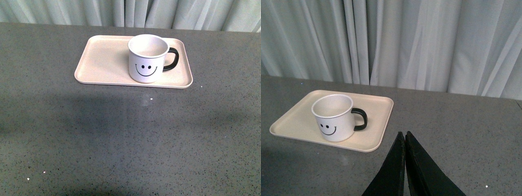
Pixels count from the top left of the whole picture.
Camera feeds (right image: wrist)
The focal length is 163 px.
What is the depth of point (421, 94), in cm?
59.6
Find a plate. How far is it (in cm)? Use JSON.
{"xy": [289, 123], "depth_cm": 46.2}
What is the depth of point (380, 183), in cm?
6.0
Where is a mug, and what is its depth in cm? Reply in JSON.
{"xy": [333, 117], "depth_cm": 34.2}
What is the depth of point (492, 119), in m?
0.47
